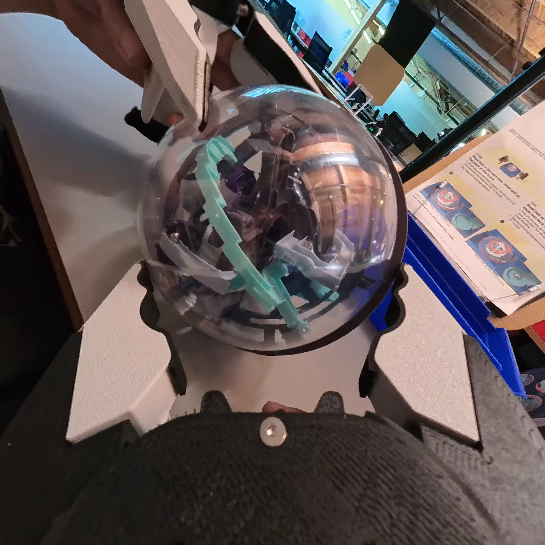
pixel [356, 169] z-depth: 4 in.
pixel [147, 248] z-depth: 4 in.
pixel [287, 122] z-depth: 4 in.
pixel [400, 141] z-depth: 97 in.
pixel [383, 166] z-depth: 4 in.
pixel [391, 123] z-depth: 97 in.
